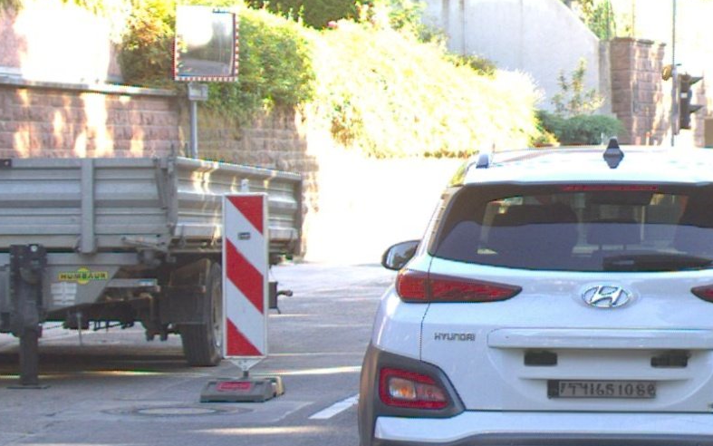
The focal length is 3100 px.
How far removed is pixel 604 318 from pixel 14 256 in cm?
1077

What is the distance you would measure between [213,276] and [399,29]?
2923 centimetres

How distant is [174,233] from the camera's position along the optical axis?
20353mm

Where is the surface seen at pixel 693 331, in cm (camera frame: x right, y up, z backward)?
(112, -36, -1027)

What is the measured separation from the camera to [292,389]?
19.6 meters

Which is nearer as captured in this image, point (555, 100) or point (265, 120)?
point (265, 120)

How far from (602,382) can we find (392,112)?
119 ft

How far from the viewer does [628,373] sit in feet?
33.7

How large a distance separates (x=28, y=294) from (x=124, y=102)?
632 inches

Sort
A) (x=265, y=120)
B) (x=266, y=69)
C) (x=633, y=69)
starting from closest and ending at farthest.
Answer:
(x=266, y=69)
(x=265, y=120)
(x=633, y=69)

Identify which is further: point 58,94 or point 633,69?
point 633,69

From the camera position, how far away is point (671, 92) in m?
61.4

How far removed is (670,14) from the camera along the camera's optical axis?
64.8 metres

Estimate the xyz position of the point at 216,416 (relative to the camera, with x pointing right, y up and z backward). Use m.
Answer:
(-0.82, -1.12, -18.17)

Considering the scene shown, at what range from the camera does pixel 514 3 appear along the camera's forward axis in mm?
61701

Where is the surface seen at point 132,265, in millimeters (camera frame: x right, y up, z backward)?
(-1477, -277, -20537)

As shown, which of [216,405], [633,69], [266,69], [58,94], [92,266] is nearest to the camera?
[216,405]

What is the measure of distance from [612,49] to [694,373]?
51.0m

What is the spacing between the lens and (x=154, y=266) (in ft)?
67.5

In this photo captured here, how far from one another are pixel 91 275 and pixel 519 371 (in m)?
10.4

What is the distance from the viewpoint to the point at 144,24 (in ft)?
128

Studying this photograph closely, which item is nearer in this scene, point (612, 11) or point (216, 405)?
point (216, 405)

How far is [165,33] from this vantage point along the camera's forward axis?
3967 cm
